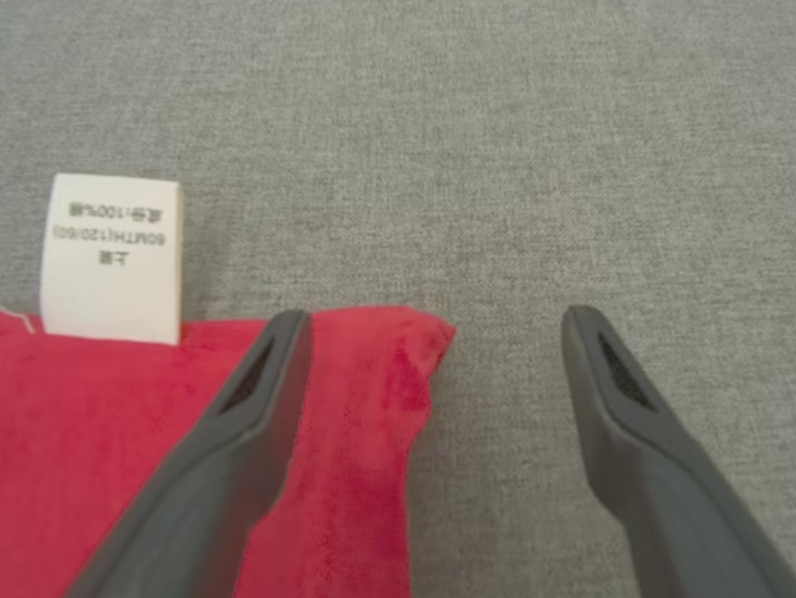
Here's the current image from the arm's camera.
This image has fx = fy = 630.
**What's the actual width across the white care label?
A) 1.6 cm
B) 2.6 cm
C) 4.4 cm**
B) 2.6 cm

